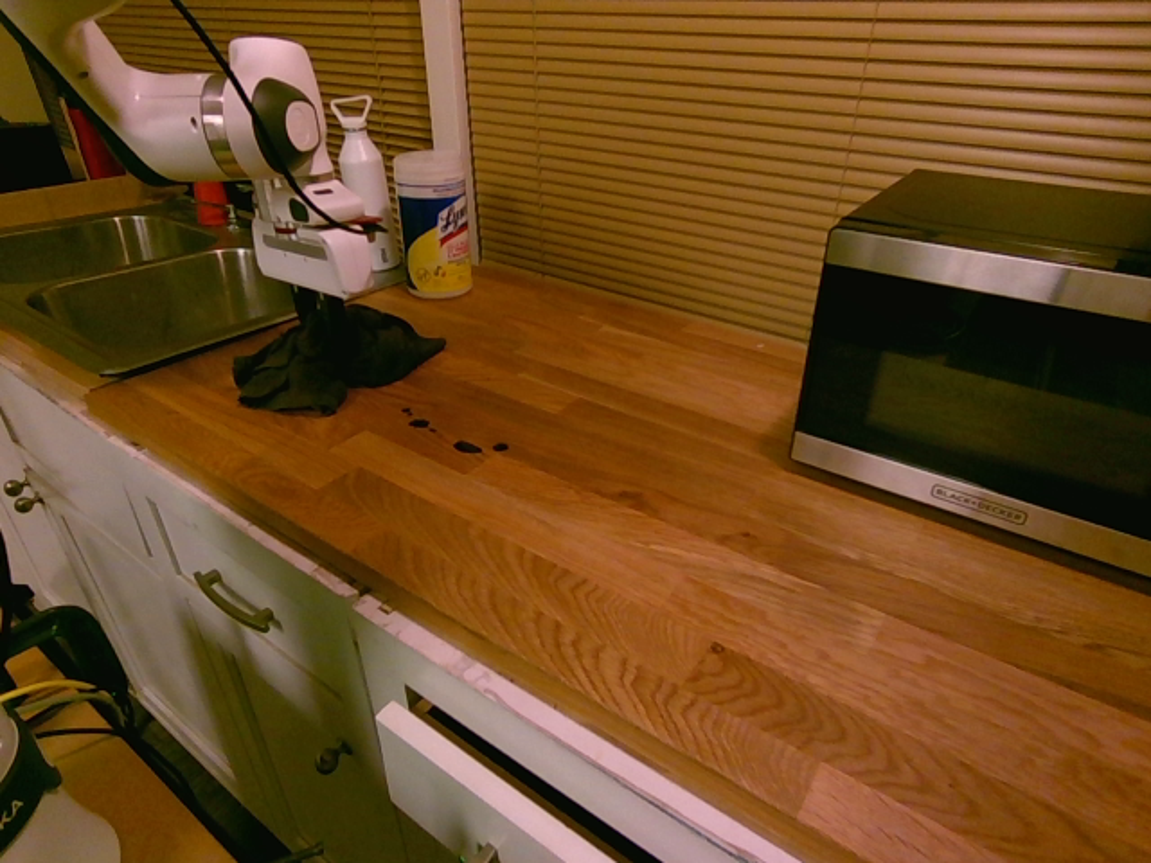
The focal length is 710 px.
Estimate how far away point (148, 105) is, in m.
0.639
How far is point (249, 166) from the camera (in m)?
0.667
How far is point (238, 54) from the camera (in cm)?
68.3
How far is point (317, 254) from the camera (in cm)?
77.7
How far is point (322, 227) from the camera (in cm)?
74.6
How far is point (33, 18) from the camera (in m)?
0.505
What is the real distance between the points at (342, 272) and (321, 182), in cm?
10.5
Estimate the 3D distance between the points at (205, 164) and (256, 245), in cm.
20.5
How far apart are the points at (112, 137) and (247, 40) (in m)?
0.161
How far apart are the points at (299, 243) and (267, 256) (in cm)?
8.5
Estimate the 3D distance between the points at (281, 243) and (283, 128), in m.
0.193
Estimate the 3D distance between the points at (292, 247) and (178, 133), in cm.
18.0
